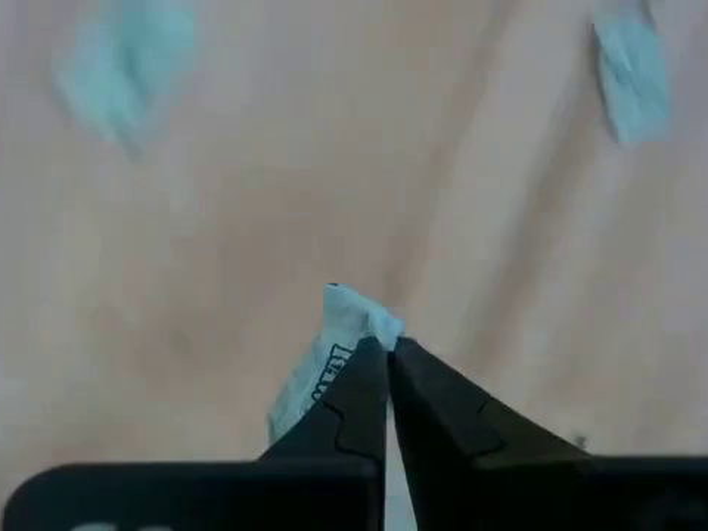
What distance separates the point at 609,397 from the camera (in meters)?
0.247

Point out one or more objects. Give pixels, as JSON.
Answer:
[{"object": "half-hidden sachet", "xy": [332, 342]}]

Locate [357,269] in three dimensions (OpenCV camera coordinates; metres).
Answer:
(0.001, 0.002, 0.216)

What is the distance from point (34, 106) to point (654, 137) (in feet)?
0.891

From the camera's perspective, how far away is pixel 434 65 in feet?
0.681

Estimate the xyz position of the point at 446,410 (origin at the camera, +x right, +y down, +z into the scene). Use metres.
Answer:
(0.014, 0.022, 0.071)

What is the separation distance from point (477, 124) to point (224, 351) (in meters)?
0.152

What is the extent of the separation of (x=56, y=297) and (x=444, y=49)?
197 mm

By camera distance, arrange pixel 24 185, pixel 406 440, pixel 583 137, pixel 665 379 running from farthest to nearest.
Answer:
pixel 665 379 > pixel 583 137 > pixel 24 185 > pixel 406 440

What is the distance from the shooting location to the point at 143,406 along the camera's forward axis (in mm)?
211

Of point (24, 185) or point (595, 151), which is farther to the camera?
point (595, 151)

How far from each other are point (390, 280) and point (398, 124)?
0.069 metres

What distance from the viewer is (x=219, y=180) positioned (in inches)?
7.90

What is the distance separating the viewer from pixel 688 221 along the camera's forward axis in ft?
0.781

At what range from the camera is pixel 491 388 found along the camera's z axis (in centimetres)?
23.6

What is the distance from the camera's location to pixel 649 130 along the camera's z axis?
0.227m

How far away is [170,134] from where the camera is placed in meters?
0.195

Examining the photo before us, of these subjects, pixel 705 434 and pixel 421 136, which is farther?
pixel 705 434
